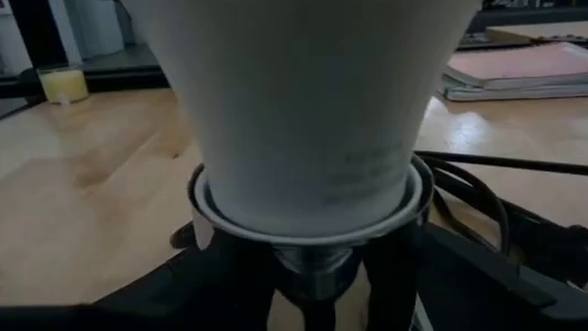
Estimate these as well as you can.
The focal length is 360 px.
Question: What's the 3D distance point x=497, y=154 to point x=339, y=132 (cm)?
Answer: Approx. 22.8cm.

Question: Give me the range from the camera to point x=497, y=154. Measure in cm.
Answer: Approx. 25.0cm.

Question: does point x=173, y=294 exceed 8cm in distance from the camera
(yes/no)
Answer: No.

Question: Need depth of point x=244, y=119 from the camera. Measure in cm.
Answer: Approx. 6.5cm.

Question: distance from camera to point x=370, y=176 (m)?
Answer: Approx. 0.075m.

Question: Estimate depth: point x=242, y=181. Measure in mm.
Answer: Approx. 77mm.

